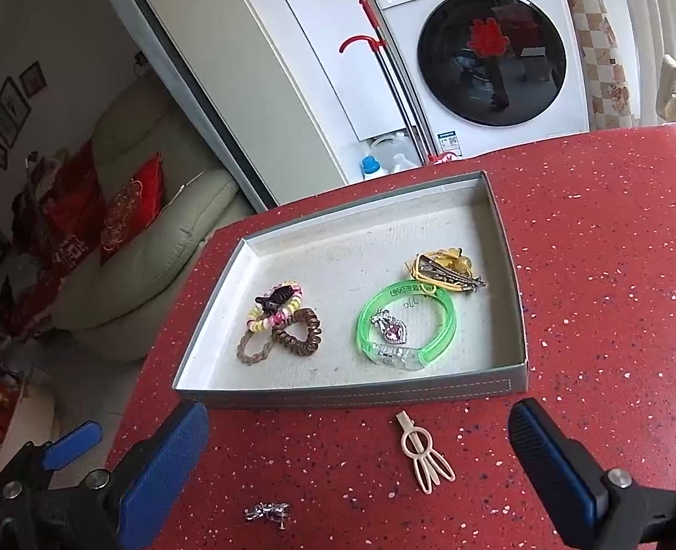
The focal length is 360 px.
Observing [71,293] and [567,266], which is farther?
[71,293]

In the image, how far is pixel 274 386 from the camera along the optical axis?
0.936ft

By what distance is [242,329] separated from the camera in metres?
0.360

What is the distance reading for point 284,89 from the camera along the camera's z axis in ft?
2.893

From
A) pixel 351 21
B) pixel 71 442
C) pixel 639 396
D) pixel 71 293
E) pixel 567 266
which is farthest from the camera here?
pixel 71 293

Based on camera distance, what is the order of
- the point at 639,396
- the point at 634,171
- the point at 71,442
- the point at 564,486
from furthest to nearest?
1. the point at 634,171
2. the point at 71,442
3. the point at 639,396
4. the point at 564,486

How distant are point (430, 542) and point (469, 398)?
9.5cm

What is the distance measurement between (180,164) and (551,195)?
4.558 feet

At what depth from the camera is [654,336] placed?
0.542 ft

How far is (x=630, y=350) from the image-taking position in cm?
17.0

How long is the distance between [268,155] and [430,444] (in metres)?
1.021

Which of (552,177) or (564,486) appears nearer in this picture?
(564,486)

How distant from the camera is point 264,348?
12.32 inches

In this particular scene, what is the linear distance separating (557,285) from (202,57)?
1.033m

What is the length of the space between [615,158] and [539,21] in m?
0.879

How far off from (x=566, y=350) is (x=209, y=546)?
29.7 cm

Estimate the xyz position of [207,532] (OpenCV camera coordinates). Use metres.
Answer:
(-0.106, 0.197, 0.211)

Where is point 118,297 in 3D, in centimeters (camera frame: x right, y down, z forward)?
(-76.4, 6.3, 107.2)

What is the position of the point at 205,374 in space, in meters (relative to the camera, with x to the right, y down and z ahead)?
(-0.134, 0.097, 0.329)

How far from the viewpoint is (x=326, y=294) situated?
1.104 ft

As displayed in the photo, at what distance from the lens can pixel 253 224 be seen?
21.16 inches

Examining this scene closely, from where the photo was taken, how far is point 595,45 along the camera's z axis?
0.783 meters

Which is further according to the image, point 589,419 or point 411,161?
point 411,161
